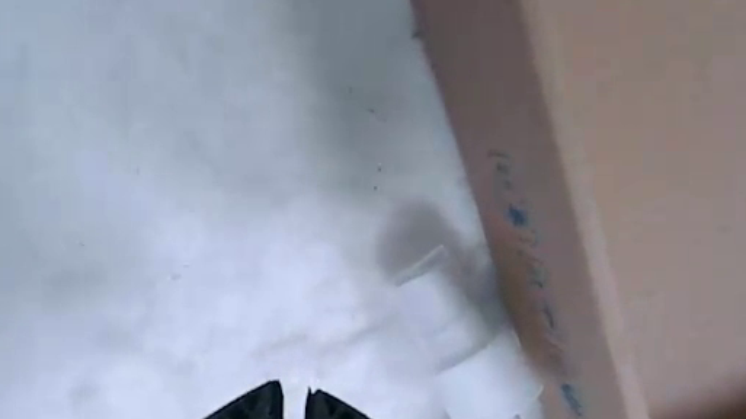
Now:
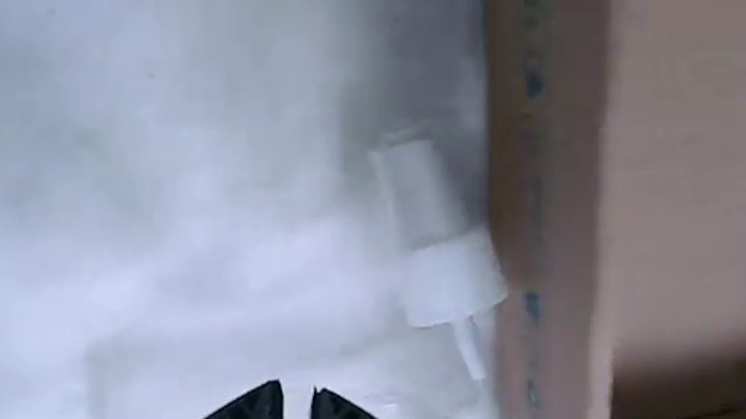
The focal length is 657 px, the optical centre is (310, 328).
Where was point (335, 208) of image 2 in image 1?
[365, 344]
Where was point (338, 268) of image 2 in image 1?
[380, 395]
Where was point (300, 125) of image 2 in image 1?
[318, 282]
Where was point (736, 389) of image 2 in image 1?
out of view
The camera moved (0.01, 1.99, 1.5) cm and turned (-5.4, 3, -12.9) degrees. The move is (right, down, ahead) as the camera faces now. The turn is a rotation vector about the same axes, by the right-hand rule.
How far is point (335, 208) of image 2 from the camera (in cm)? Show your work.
Match in image 1: (365, 344)
Lens distortion: small
Without the rotation = (365, 344) rotated by (5.4, -3, 12.9) degrees = (333, 291)
Shift in y = 291 - 208 = 83 px
Pixels from centre = 291 - 328 = -37 px
Depth = (focal length * move down - pixels from centre * move ahead) / shift = (657 * 1.99 - (-37) * 1.5) / 83 = (1307.43 - (-55.5)) / 83 = 1362.93 / 83 = 16.4 cm
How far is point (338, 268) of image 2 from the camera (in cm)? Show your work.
Match in image 1: (380, 395)
Lens distortion: small
Without the rotation = (380, 395) rotated by (5.4, -3, 12.9) degrees = (336, 343)
Shift in y = 343 - 268 = 75 px
Pixels from centre = 343 - 328 = 15 px
Depth = (focal length * move down - pixels from centre * move ahead) / shift = (657 * 1.99 - 15 * 1.5) / 75 = (1307.43 - 22.5) / 75 = 1284.93 / 75 = 17.1 cm
